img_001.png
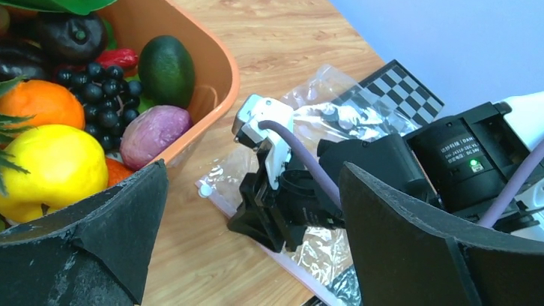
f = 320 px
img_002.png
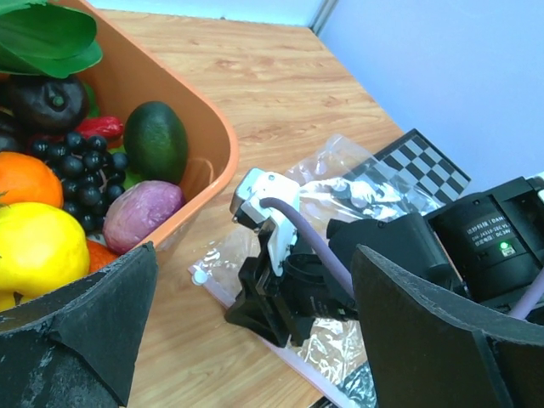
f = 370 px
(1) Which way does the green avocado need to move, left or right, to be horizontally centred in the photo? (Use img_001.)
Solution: right
